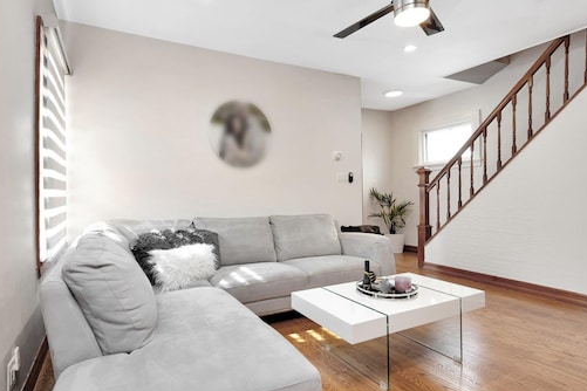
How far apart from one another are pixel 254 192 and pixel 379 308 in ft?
6.62

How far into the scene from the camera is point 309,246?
131 inches

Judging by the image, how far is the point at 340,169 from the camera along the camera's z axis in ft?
13.8

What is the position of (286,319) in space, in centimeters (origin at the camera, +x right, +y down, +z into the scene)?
(-7, 104, 282)

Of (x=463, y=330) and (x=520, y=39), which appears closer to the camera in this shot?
(x=463, y=330)

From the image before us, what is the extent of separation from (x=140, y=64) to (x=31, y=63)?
4.50 ft

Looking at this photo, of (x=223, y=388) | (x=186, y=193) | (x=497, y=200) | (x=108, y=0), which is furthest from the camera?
(x=497, y=200)

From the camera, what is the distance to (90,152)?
277 centimetres

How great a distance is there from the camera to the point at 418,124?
589cm

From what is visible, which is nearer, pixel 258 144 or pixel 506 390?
pixel 506 390

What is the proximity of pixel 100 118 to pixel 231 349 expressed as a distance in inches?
97.1

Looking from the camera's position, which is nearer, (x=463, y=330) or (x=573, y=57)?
(x=463, y=330)

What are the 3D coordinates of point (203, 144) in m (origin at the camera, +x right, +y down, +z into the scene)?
(-0.92, -0.52, 3.30)

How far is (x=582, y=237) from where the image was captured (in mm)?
3363

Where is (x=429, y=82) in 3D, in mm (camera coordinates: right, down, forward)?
(1832, -1547, 4724)

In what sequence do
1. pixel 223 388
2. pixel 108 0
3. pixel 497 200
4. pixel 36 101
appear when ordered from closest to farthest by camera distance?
pixel 223 388 < pixel 36 101 < pixel 108 0 < pixel 497 200

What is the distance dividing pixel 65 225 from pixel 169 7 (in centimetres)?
198

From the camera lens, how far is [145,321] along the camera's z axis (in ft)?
4.43

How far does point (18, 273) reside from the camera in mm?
1456

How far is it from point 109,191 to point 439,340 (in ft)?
9.51

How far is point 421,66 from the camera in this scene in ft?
13.4

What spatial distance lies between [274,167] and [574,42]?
367 cm

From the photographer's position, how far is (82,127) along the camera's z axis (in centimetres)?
274
